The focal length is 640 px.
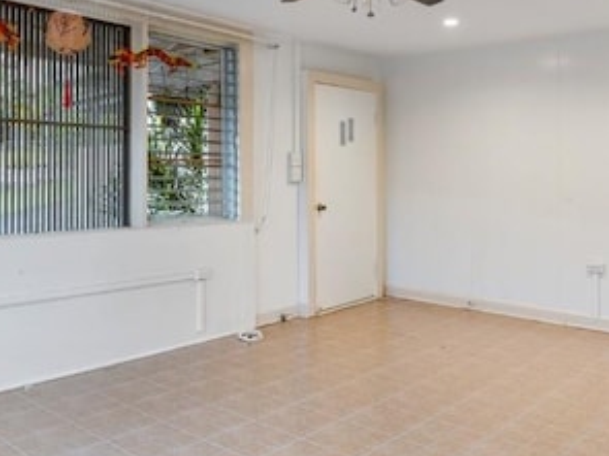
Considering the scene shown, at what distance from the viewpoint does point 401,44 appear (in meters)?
5.74

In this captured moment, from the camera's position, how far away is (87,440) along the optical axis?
3.10 metres

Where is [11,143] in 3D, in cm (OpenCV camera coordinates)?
(-177, -51, 376)

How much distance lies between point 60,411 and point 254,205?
7.64ft

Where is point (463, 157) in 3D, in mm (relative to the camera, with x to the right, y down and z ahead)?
(1476, -671, 6049)

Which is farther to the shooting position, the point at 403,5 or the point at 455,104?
the point at 455,104

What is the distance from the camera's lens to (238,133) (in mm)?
5089

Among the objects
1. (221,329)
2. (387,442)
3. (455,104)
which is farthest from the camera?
(455,104)

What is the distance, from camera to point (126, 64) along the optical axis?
4256 millimetres

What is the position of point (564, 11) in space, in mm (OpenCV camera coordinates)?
(1850, -1557, 4570)

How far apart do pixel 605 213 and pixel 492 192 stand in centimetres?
96

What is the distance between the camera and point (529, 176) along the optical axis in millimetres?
5694

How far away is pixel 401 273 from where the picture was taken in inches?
258

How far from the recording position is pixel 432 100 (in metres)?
6.19

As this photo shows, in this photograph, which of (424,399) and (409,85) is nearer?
(424,399)

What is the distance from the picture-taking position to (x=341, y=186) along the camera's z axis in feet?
19.8

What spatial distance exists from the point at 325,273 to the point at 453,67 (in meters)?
2.28

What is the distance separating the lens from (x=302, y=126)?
5607 mm

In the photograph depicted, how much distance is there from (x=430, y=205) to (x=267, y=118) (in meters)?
1.93

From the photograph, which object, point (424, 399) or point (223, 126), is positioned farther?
point (223, 126)

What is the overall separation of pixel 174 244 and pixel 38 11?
1801 millimetres

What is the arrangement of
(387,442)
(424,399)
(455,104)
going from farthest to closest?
(455,104) → (424,399) → (387,442)

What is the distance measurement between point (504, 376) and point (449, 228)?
2204mm
